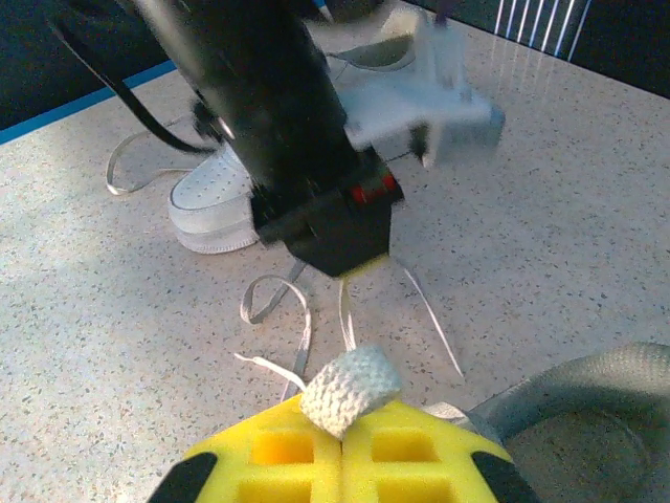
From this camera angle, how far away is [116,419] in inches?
11.08

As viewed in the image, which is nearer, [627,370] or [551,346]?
[627,370]

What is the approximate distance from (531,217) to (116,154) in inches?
17.77

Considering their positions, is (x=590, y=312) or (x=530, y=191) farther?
(x=530, y=191)

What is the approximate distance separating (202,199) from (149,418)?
0.168 m

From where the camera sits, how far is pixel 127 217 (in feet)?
1.347

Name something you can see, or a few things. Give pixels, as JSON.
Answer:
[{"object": "folded woven lace", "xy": [351, 394]}]

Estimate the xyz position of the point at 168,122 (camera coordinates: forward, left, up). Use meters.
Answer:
(0.511, 0.211, 0.168)

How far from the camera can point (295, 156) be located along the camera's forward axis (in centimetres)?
18.0

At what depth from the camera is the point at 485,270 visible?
1.043ft

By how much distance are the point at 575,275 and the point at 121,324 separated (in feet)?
1.170

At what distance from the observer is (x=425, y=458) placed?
0.070m

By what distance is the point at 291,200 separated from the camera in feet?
0.608

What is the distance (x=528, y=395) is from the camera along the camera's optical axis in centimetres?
17.6

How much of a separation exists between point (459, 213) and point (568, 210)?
0.297ft

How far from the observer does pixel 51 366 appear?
31.5cm

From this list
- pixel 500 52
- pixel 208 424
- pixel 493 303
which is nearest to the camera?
pixel 208 424

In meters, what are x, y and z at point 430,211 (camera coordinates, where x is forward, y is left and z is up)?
(0.363, -0.083, 0.039)
